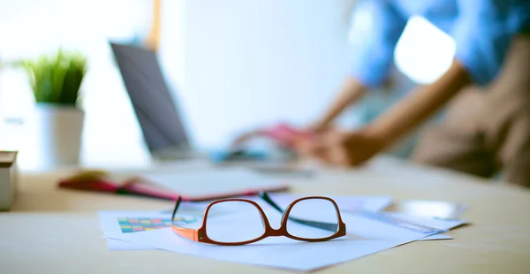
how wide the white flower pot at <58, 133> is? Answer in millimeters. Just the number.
93
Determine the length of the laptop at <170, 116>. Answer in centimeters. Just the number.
38.5
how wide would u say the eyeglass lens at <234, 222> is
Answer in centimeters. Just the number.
5.3
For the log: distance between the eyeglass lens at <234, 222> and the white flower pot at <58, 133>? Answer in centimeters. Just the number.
51.1
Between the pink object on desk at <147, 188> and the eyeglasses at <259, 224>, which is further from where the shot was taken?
pink object on desk
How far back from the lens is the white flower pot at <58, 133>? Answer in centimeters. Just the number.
111.0
